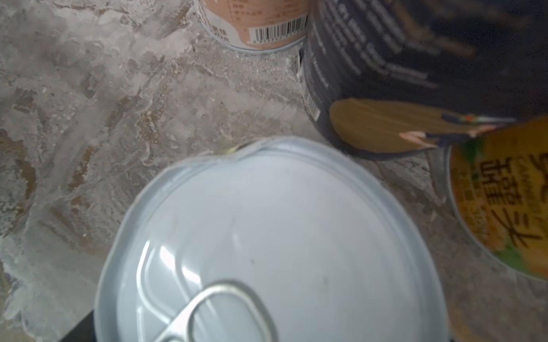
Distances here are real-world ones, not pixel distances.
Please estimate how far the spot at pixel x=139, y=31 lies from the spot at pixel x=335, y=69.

11.6 cm

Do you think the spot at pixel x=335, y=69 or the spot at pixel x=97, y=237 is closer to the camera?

the spot at pixel x=335, y=69

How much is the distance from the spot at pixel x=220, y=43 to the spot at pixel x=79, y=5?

8.8 cm

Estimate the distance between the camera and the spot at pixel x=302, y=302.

6.0 cm

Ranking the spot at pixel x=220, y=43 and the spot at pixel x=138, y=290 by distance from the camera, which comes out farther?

the spot at pixel x=220, y=43

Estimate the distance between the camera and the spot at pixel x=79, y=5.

13.4 cm

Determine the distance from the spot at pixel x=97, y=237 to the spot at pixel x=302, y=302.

10.8 cm

